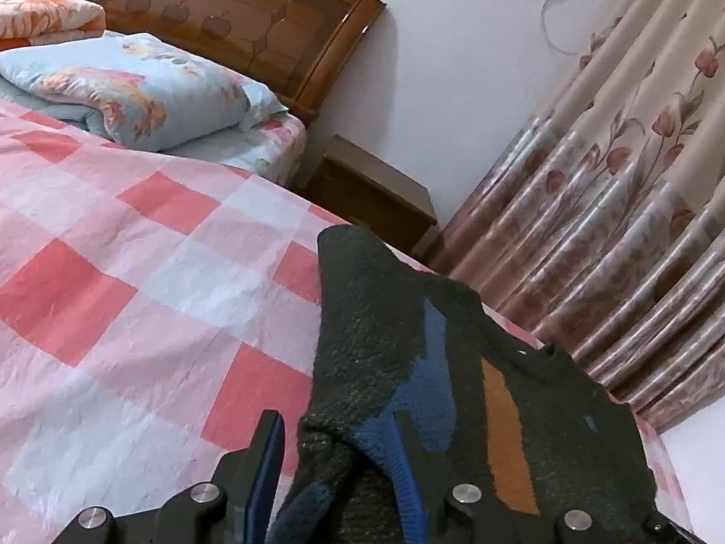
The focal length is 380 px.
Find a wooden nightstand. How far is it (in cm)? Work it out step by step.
Position in the image: (374, 191)
Edges: (317, 164), (436, 230)
Apparent size = sqrt((436 - 317)^2 + (230 - 164)^2) = 136 px
True size ≈ 49.2 cm
Distance = focal length * true size / apparent size = 380 * 49.2 / 136 = 137.5 cm
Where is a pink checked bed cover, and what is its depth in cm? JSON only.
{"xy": [34, 290], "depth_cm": 13.3}
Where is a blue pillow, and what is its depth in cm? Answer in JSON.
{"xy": [127, 92], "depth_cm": 50.3}
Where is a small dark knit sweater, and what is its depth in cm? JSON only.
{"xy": [387, 321], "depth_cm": 18.8}
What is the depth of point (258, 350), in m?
0.182
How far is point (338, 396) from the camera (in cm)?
14.3
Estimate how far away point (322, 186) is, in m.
1.301
